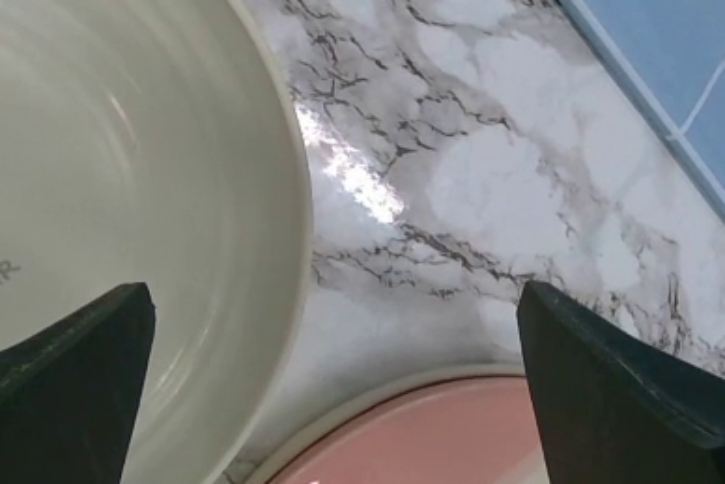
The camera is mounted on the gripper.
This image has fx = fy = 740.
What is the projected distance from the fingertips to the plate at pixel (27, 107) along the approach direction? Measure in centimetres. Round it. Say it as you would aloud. Six centimetres.
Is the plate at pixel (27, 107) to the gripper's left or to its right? Left.
